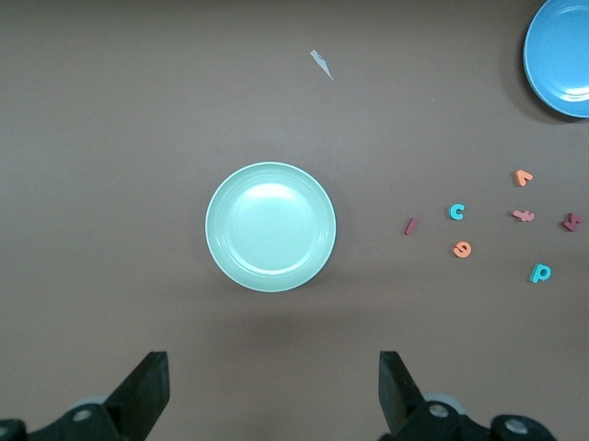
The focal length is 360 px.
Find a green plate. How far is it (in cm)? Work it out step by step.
Location: (270, 228)
Endpoints: (205, 227), (336, 227)
Span in the image = 336 - 205 = 131 px
True span ≈ 19.7 cm
Depth = focal length · true span / span in the image = 360 · 19.7 / 131 = 54.1 cm
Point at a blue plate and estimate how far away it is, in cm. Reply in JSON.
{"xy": [560, 56], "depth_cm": 55.0}
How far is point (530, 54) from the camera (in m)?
0.55
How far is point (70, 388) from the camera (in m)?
0.57
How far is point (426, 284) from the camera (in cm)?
57.2
